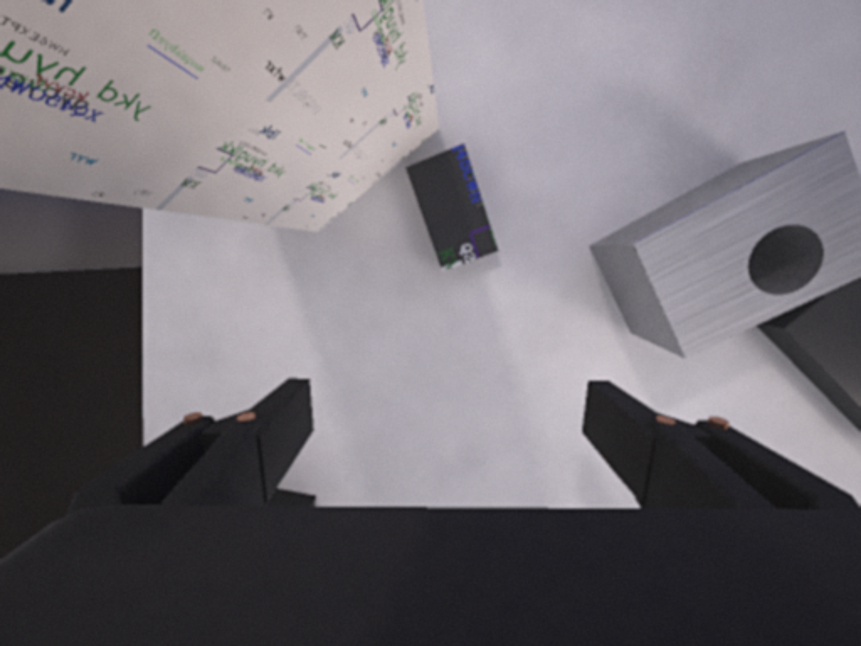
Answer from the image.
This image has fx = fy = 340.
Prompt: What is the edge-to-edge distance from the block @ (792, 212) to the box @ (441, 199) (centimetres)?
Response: 5.2

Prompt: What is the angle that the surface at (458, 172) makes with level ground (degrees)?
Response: 0

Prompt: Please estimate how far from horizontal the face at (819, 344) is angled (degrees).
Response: 0

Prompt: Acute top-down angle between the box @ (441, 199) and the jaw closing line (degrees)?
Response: 69

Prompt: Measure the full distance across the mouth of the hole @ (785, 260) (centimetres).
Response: 2.9

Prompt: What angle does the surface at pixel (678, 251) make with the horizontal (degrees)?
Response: 0

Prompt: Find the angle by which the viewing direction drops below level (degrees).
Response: 77

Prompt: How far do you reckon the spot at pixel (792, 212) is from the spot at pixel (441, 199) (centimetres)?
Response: 15.1

